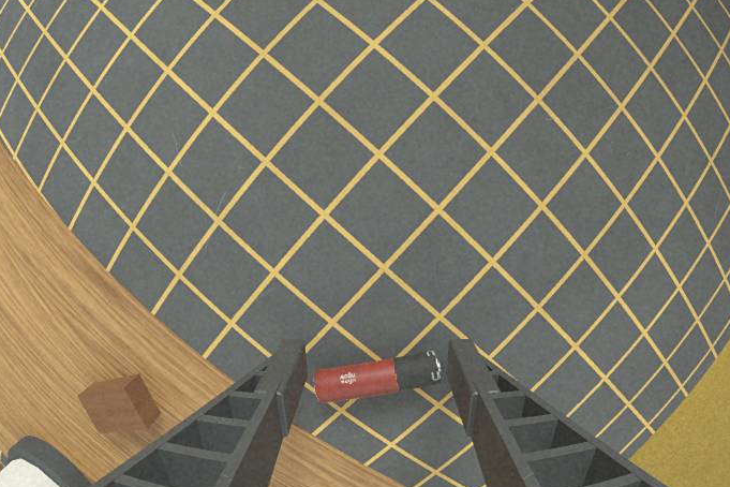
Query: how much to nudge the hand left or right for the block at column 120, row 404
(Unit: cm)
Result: Left 12.3 cm
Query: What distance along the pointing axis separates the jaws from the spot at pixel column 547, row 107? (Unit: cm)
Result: 1.0 cm
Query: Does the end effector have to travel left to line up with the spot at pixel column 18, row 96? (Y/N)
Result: Y
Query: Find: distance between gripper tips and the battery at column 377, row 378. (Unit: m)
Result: 0.007 m
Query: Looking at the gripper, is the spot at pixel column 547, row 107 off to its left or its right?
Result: Right
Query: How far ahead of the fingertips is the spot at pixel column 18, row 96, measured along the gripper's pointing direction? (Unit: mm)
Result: 6 mm
